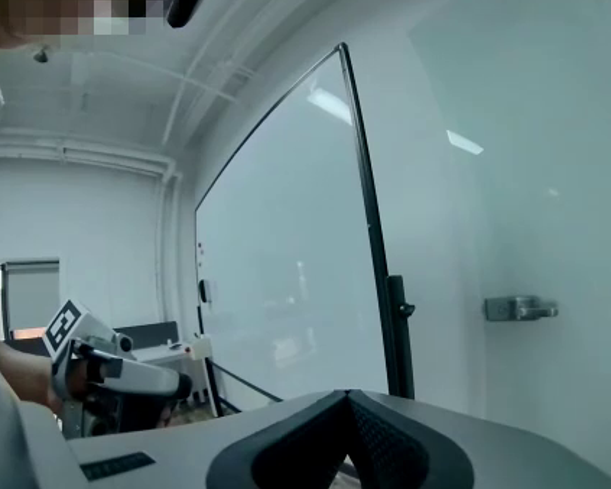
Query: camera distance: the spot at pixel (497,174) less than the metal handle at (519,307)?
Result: No
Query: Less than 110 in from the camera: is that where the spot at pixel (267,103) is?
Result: Yes
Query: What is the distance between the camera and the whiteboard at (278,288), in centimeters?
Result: About 55.8 cm.
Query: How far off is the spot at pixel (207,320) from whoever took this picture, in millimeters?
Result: The depth is 1059 mm.
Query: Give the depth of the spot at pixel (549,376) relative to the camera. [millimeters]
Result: About 311 mm.
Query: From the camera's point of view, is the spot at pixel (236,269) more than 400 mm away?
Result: Yes
